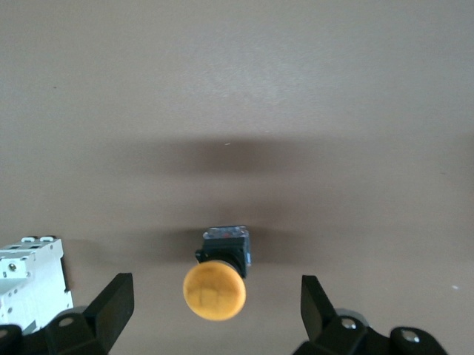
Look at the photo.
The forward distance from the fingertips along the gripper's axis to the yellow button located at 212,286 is 7 millimetres.
